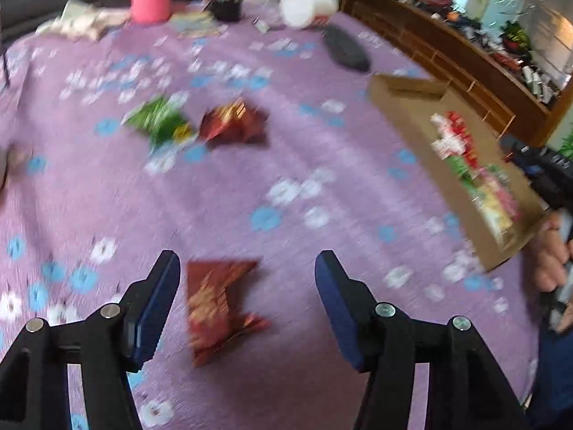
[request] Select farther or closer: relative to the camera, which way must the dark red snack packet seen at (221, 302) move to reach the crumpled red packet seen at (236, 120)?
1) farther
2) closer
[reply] 1) farther
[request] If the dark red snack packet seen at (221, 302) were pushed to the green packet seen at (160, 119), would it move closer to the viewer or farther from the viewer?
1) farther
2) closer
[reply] 1) farther
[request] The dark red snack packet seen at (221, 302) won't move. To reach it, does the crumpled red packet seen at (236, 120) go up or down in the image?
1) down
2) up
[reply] 1) down
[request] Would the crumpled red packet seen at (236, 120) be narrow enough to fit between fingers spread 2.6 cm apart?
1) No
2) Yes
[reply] 1) No
